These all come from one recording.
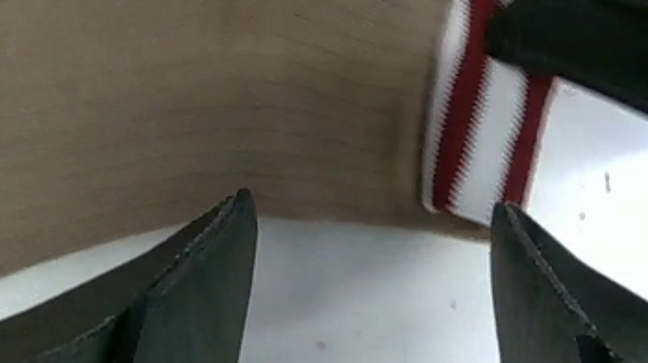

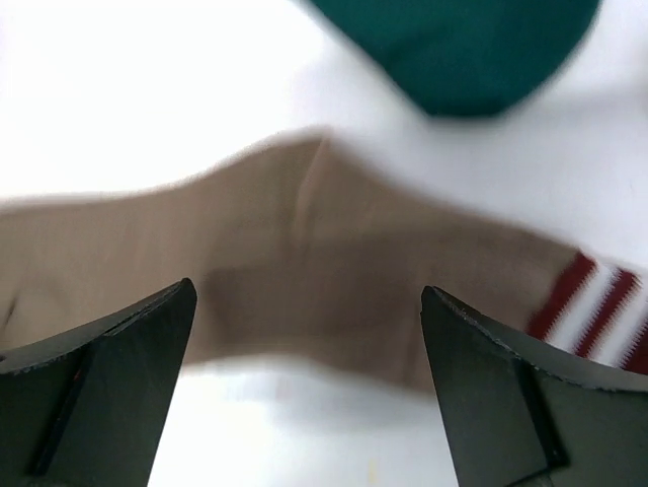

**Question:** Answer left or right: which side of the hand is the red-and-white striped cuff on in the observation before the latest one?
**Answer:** right

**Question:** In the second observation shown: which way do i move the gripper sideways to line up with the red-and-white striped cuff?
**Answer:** right

